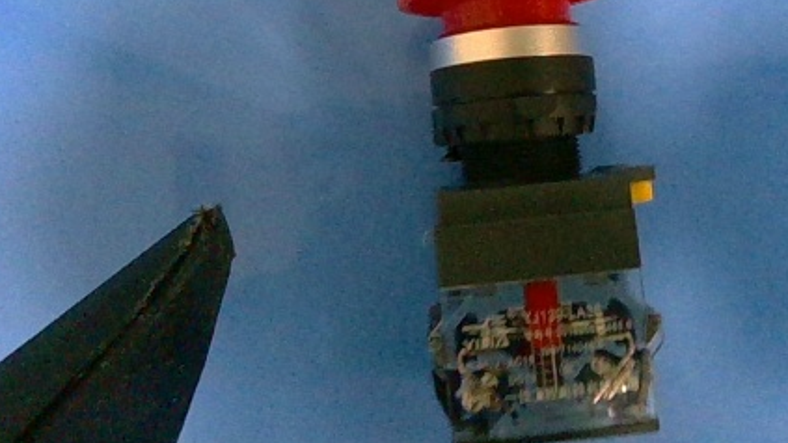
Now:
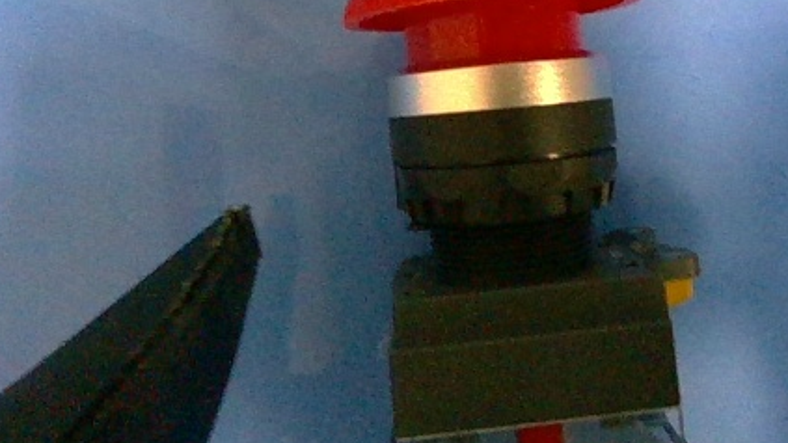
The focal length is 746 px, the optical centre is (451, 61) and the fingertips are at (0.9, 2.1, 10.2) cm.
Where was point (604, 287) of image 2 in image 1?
[586, 185]
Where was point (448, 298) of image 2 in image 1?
[474, 192]
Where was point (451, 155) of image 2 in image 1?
[476, 91]
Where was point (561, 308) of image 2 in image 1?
[556, 199]
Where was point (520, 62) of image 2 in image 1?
[526, 25]
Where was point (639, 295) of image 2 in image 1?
[611, 190]
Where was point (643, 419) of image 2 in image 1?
[614, 278]
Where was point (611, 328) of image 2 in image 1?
[591, 213]
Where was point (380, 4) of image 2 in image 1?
out of view
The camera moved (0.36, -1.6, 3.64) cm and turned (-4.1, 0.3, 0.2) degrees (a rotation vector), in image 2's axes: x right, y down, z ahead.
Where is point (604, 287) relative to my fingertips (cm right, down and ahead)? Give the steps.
Match in image 1: (586, 185)
Lens distortion: small
Corrected for the turn = (586, 185) rotated by (4.1, -0.3, -0.2) degrees = (581, 130)
Disparity in y = 130 - 287 = -157 px
Pixels from centre = 130 - 61 = 69 px
Depth = (focal length * move down - pixels from centre * move ahead) / disparity = (746 * (-1.6) - 69 * 3.64) / (-157) = (-1193.6 - 251.16) / (-157) = -1444.76 / (-157) = 9.2 cm
Right of the camera = (x - centre x) * depth / focal length = (604 - 451) * 9.2 / 746 = 1.9 cm
Down from the camera = (y - centre y) * depth / focal length = (287 - 61) * 9.2 / 746 = 2.8 cm
Offset = (right, down, depth) - fingertips = (1.9, 2.8, 9.2) - (0.9, 2.1, 10.2) = (1.0, 0.7, -1.0) cm
If I closed now, would that point be between the fingertips? yes
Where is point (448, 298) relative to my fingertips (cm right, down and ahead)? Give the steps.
Match in image 1: (474, 192)
Lens distortion: small
Corrected for the turn = (474, 192) rotated by (4.1, -0.3, -0.2) degrees = (470, 137)
Disparity in y = 137 - 298 = -161 px
Pixels from centre = 137 - 61 = 76 px
Depth = (focal length * move down - pixels from centre * move ahead) / disparity = (746 * (-1.6) - 76 * 3.64) / (-161) = (-1193.6 - 276.64) / (-161) = -1470.24 / (-161) = 9.1 cm
Right of the camera = (x - centre x) * depth / focal length = (448 - 451) * 9.1 / 746 = 0.0 cm
Down from the camera = (y - centre y) * depth / focal length = (298 - 61) * 9.1 / 746 = 2.9 cm
Offset = (right, down, depth) - fingertips = (0.0, 2.9, 9.1) - (0.9, 2.1, 10.2) = (-0.9, 0.8, -1.1) cm
If I closed now, would that point be between the fingertips? yes
